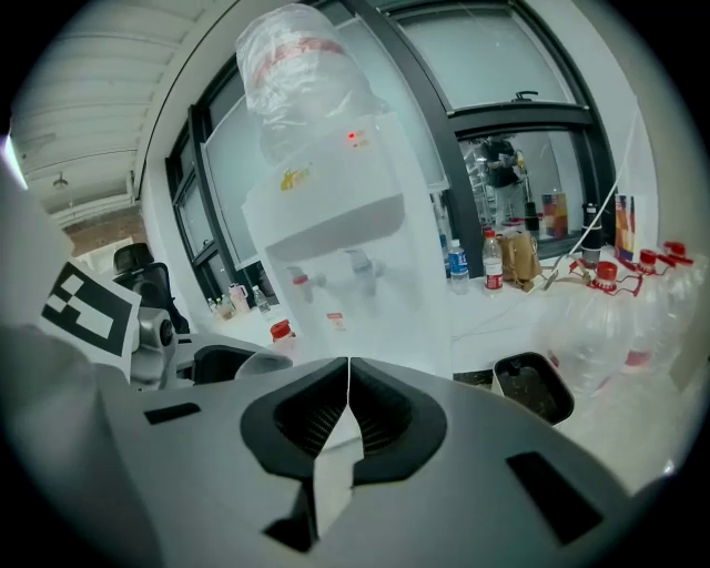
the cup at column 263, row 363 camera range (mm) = 146
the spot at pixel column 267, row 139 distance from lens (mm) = 247
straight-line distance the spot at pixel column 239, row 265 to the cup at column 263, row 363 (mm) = 1471
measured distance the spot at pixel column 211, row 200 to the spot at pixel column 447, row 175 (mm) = 1714
